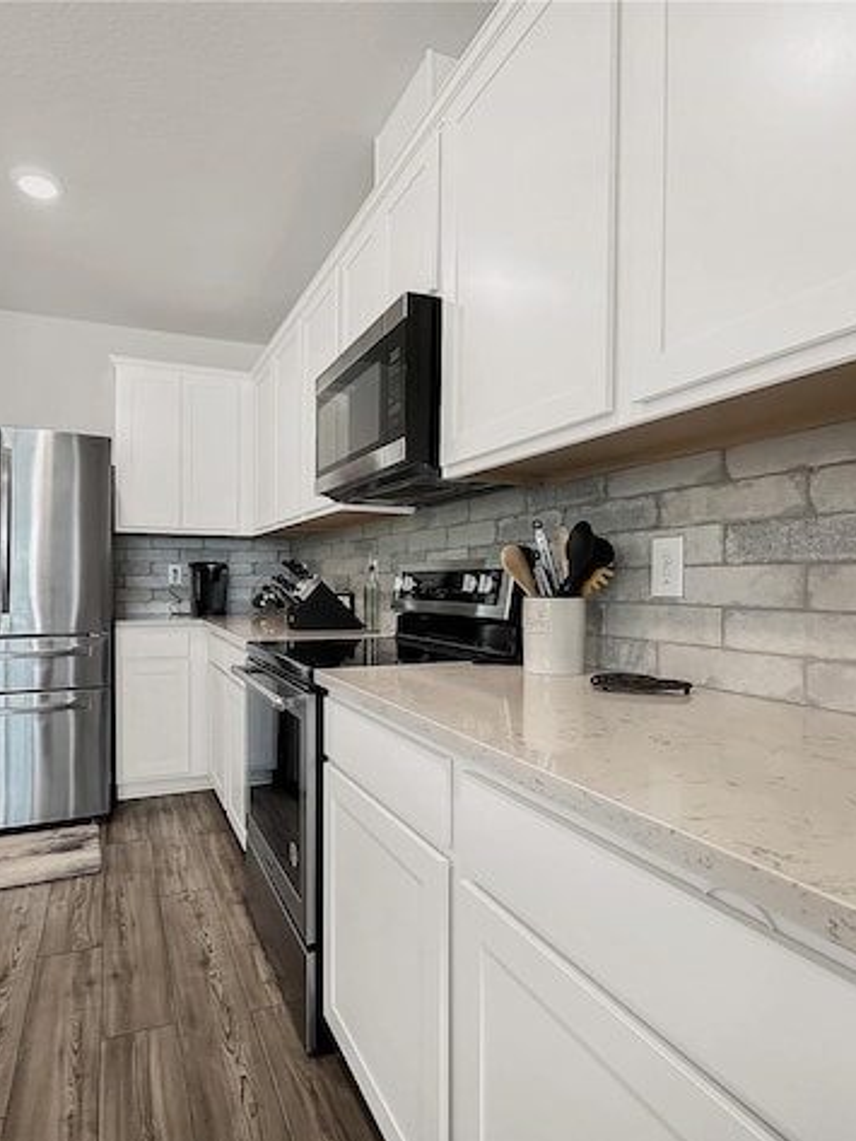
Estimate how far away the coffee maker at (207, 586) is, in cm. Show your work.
Endpoints: (209, 561), (209, 617)
Actual size: about 32.0 cm
Size in the image = 617 - 561 = 56 px
Focal length: about 660 px
Depth = focal length * actual size / size in the image = 660 * 32.0 / 56 = 377.1 cm
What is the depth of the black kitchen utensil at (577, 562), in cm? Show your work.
Endpoints: (584, 520), (570, 595)
Actual size: about 16.3 cm
Size in the image = sqrt((584 - 570)^2 + (595 - 520)^2) = 76 px
Depth = focal length * actual size / size in the image = 660 * 16.3 / 76 = 141.6 cm
